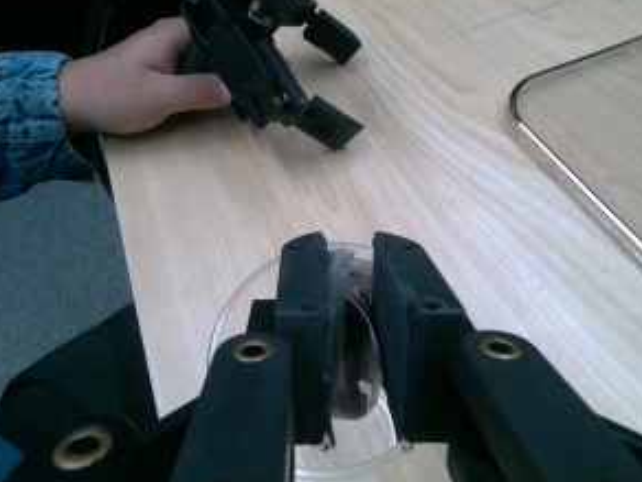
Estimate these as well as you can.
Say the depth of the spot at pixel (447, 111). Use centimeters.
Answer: 32.5 cm
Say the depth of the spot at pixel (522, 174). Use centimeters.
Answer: 28.5 cm
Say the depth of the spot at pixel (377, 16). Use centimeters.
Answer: 40.5 cm
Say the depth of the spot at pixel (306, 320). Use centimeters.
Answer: 7.6 cm
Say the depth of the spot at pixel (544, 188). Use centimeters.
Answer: 27.7 cm
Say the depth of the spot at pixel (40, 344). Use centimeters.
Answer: 104.9 cm
